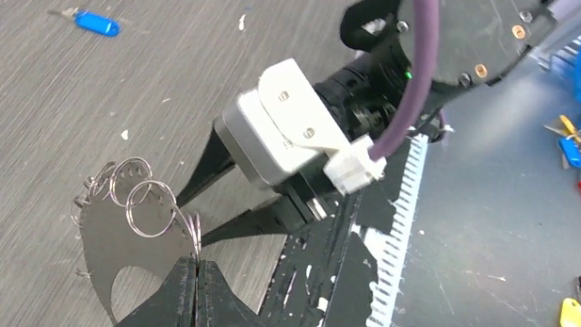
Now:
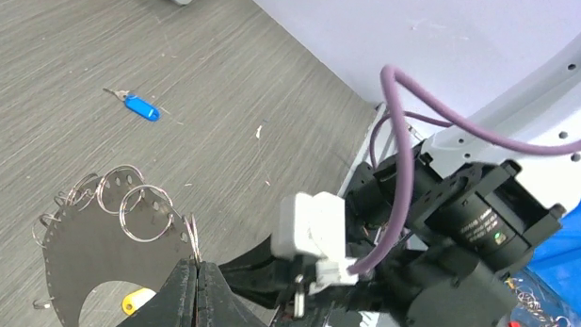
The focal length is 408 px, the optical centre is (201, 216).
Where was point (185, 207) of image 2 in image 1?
[166, 127]
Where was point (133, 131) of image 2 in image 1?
[91, 52]
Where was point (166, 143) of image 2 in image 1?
[132, 58]
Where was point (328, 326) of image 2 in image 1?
[355, 226]
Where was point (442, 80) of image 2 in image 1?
out of view
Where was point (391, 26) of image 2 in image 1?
out of view
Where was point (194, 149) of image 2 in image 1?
[167, 58]
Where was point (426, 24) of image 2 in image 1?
out of view
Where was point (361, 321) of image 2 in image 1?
[395, 214]
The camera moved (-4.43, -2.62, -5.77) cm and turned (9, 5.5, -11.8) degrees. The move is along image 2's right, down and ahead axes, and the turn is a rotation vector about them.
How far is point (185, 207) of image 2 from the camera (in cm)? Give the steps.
In image 1: (166, 127)
Lens distortion: small
Without the rotation = (166, 127) rotated by (-9, -5.5, 11.8) degrees = (140, 182)
Parallax in x = 140 − 185 = -45 px
Pixels from centre = 140 − 201 = -61 px
Depth = (focal length × move right − pixels from centre × move ahead) / parallax = (408 × (-4.43) − (-61) × (-5.77)) / (-45) = (-1807.44 − 351.97) / (-45) = -2159.41 / (-45) = 48.0 cm
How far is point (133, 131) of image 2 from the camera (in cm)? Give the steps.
In image 1: (91, 52)
Lens distortion: small
Without the rotation = (91, 52) rotated by (-9, -5.5, 11.8) degrees = (84, 97)
Parallax in x = 84 − 133 = -49 px
Pixels from centre = 84 − 201 = -117 px
Depth = (focal length × move right − pixels from centre × move ahead) / parallax = (408 × (-4.43) − (-117) × (-5.77)) / (-49) = (-1807.44 − 675.09) / (-49) = -2482.53 / (-49) = 50.7 cm
